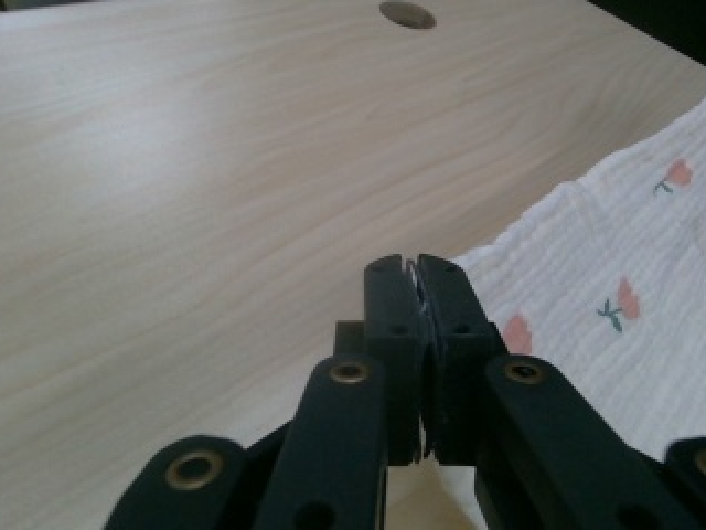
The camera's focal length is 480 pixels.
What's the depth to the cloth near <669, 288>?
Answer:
approximately 21.5 centimetres
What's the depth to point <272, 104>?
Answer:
approximately 28.2 centimetres
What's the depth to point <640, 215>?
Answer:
approximately 21.5 centimetres
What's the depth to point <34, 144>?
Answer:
approximately 22.6 centimetres
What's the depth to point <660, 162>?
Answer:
approximately 22.4 centimetres
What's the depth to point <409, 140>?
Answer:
approximately 28.7 centimetres
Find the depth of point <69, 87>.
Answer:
approximately 25.6 centimetres
